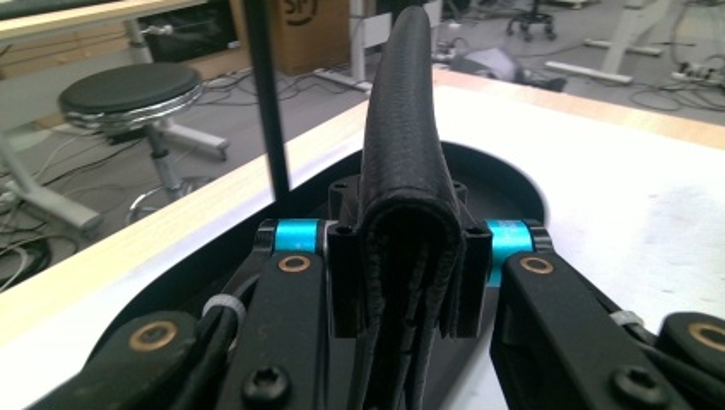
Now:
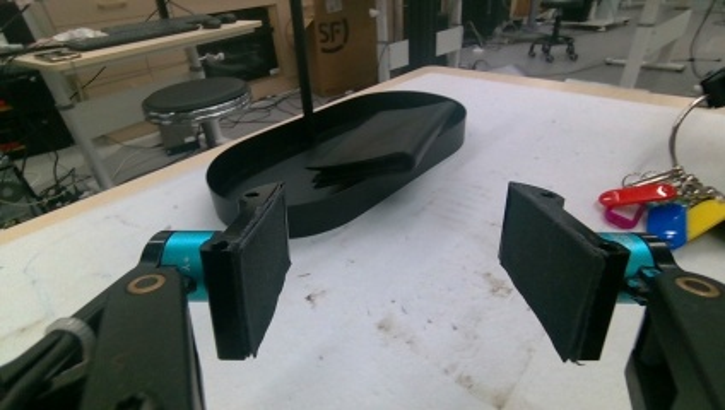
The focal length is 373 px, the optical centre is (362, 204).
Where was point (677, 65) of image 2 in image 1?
[655, 50]
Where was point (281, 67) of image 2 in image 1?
[242, 40]
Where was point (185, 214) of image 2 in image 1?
out of view
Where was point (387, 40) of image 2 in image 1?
[360, 14]
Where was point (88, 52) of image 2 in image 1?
out of view
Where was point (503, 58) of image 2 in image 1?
[481, 36]
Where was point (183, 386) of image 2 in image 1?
on the gripper
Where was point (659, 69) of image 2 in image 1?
[638, 53]
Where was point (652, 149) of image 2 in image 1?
out of view
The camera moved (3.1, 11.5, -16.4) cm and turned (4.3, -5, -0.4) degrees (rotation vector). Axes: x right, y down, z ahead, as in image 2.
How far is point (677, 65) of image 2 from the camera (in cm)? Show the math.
In image 1: (655, 50)
Lens distortion: small
Corrected for the turn = (655, 50) rotated by (-4.3, 5, 0.4) degrees = (703, 74)
Disparity in x = 703 - 677 = 26 px
Pixels from centre = 703 - 362 = 341 px
Depth = (focal length * move right - pixels from centre * move ahead) / disparity = (373 * 3.1 - 341 * (-16.4)) / 26 = (1156.3 - (-5592.4)) / 26 = 6748.7 / 26 = 259.6 cm
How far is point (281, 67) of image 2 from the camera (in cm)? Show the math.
In image 1: (242, 40)
Lens distortion: small
Corrected for the turn = (242, 40) rotated by (-4.3, 5, 0.4) degrees = (281, 75)
Disparity in y = 75 - 67 = 8 px, too small to triangulate
Estimated depth: about 275.9 cm
